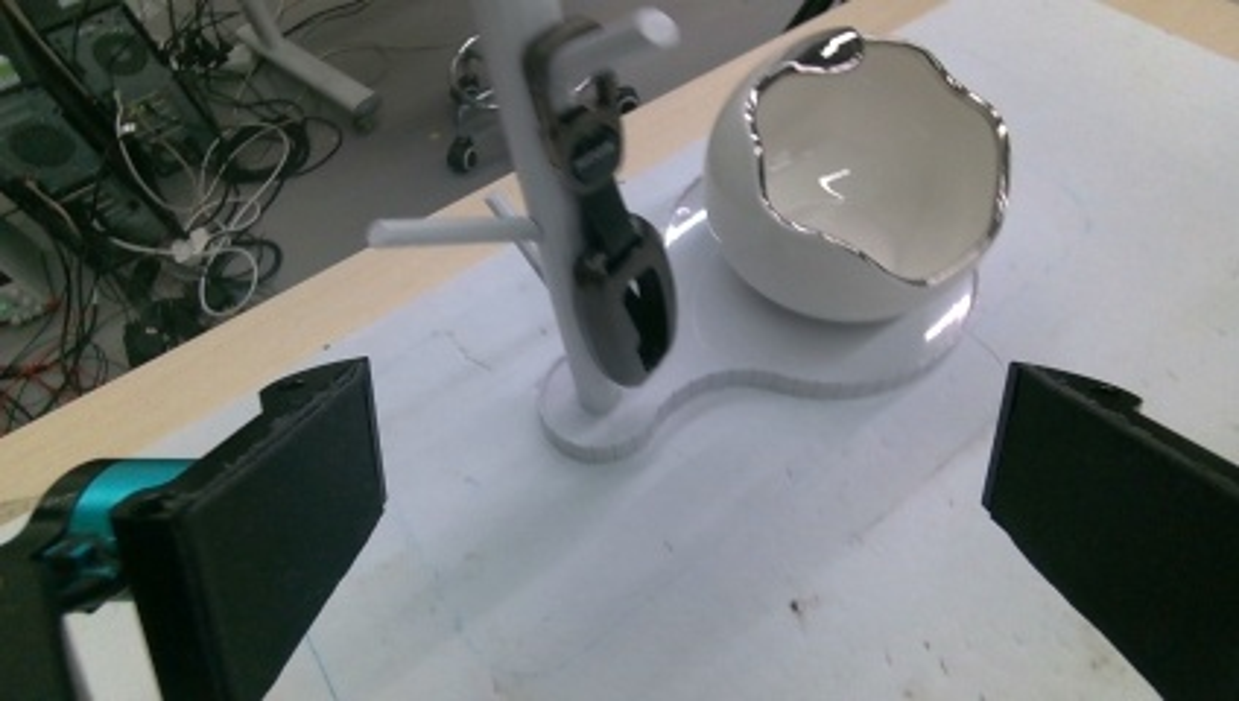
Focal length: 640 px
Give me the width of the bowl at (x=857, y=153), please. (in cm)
I'd estimate 12.6 cm.

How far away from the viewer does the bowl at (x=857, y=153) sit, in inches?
12.7 in.

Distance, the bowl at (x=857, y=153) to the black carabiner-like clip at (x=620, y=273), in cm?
The distance is about 18.4 cm.

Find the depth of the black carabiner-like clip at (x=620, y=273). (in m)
0.207 m from the camera.

